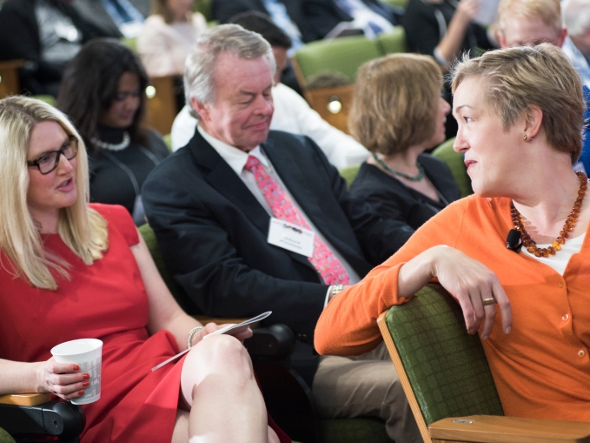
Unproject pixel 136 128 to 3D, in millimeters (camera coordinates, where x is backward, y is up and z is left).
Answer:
(-7828, 454, 773)

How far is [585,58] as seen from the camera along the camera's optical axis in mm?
9846

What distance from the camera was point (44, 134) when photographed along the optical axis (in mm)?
4434

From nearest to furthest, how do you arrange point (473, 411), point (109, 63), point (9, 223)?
point (473, 411) < point (9, 223) < point (109, 63)

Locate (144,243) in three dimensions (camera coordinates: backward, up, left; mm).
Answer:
(-4959, -67, 465)

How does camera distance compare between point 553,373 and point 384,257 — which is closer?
point 553,373

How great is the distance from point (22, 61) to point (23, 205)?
246 inches

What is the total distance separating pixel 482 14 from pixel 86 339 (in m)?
8.11

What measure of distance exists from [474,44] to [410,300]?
8.55 meters

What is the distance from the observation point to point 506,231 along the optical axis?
12.1ft

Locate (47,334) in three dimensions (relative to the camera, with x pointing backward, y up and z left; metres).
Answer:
(-4.21, -0.30, 0.65)

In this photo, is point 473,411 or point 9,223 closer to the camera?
point 473,411

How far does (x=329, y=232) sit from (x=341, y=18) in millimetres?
9232

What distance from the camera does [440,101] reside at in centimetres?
629

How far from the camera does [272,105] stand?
18.6 ft

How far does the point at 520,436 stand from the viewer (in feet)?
9.39

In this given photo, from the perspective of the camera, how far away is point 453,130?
9.57 m

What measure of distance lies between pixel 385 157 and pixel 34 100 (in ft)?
6.59

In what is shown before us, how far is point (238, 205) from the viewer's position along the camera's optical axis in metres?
5.23

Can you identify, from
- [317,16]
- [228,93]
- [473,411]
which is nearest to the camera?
[473,411]

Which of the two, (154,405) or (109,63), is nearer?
(154,405)

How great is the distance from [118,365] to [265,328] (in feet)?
1.42

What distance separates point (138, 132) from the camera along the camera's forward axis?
7.81m
